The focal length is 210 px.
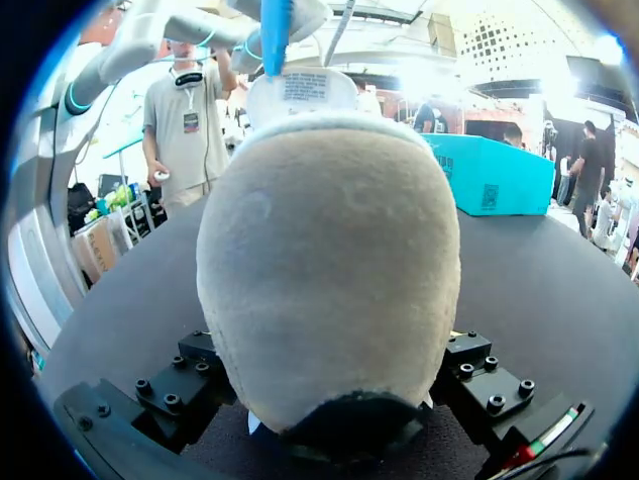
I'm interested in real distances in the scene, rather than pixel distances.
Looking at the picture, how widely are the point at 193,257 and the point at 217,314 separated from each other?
24.3cm

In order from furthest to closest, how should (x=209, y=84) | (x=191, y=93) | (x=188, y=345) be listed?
(x=209, y=84) → (x=191, y=93) → (x=188, y=345)

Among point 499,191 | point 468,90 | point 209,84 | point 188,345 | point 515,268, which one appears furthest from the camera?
point 468,90

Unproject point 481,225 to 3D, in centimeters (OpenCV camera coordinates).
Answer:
(25.5, -2.5, 26.6)

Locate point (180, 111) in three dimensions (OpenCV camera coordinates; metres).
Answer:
(-0.638, -0.575, 0.672)

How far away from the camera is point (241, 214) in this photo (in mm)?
48

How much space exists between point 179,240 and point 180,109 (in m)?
0.80

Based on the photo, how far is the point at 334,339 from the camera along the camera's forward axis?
42mm

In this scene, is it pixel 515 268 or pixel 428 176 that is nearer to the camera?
pixel 428 176

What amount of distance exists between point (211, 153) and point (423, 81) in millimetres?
5778

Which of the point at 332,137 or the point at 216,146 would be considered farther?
the point at 216,146

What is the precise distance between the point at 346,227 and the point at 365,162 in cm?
1.6

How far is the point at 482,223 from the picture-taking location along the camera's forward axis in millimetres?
273

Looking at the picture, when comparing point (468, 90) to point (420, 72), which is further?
point (420, 72)

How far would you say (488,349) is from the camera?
0.06 m

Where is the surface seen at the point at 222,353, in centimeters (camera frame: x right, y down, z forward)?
(-2.9, 3.3, 5.1)

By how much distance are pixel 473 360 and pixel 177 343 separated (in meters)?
0.19

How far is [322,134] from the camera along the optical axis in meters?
0.05

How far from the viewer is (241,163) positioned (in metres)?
0.05

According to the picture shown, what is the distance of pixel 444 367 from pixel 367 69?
20.023 ft

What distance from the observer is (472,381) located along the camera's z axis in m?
0.04

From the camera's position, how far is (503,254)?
7.49 inches

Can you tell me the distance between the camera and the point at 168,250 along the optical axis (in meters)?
0.28
